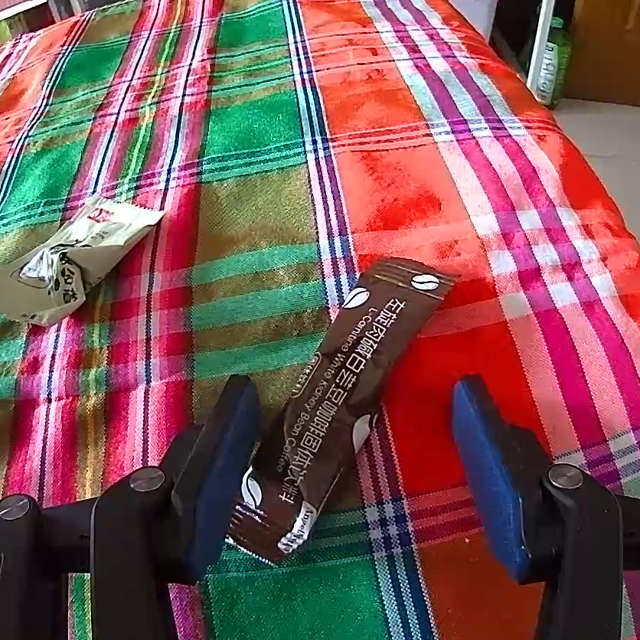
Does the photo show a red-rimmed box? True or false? False.
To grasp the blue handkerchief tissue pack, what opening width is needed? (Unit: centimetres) This image doesn't seem to have a blue handkerchief tissue pack in it.
